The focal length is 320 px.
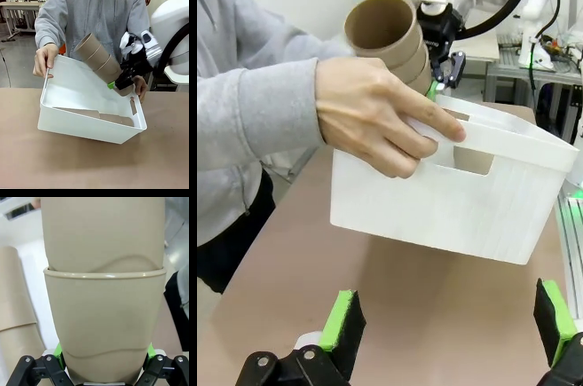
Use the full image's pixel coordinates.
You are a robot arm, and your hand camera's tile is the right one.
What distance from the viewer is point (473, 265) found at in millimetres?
540

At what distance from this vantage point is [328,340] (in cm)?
10.2

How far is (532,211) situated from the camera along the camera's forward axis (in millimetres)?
326

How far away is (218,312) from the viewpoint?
1.623 ft

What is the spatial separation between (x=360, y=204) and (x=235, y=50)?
0.433 metres

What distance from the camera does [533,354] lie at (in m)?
0.402

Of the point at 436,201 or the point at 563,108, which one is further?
the point at 563,108

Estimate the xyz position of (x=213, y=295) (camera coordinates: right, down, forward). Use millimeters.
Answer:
(-985, 552, 1536)

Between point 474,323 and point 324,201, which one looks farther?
point 324,201

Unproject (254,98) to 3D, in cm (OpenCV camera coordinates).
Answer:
(-11.9, -8.2, 25.7)

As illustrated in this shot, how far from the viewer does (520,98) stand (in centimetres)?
255.6

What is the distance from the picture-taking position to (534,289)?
488 millimetres

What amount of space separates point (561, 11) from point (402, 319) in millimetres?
2761

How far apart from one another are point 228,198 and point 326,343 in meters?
0.625

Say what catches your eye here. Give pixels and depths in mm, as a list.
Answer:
- basket (488,201): 326 mm

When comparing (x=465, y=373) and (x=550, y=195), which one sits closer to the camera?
(x=550, y=195)

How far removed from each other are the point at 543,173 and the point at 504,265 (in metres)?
0.279

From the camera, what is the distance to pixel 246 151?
0.279 meters
